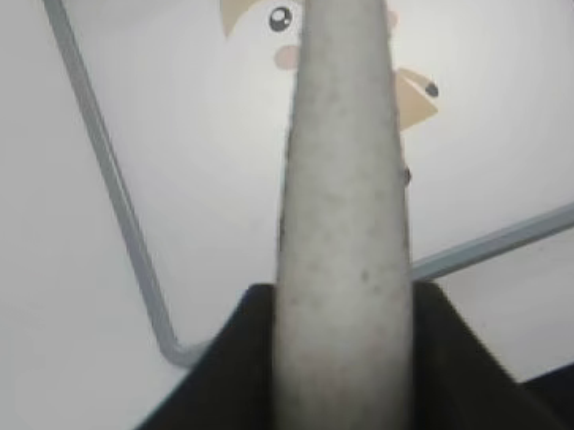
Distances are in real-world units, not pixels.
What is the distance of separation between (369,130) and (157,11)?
0.266m

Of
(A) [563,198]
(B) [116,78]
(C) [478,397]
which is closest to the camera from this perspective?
(C) [478,397]

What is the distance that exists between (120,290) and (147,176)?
0.051 meters

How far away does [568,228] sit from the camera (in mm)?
322

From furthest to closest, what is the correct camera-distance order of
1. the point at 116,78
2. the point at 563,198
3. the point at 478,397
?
the point at 116,78 → the point at 563,198 → the point at 478,397

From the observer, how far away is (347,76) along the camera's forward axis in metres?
0.104

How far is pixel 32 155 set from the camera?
35.4 cm

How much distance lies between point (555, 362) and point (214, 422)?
0.271 metres

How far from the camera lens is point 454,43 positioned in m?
0.328

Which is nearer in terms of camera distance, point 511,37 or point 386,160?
point 386,160

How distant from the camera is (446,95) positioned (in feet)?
1.075

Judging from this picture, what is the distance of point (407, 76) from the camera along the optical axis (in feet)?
1.083

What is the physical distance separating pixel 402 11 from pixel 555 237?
0.118 metres

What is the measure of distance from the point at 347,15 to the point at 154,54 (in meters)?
0.249

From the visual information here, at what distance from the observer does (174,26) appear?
34.5cm

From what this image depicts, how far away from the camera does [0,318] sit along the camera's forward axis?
1.153 feet

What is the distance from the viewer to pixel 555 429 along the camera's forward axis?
0.079 metres

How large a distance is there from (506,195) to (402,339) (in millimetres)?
244

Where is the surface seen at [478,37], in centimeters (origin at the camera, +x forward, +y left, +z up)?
(32.7, -8.2, 7.7)

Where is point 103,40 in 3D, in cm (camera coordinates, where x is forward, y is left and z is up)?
(34.9, 8.0, 7.7)

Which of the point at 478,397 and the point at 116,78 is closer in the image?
the point at 478,397

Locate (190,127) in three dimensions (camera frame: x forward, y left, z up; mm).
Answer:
(341, 42, 38)
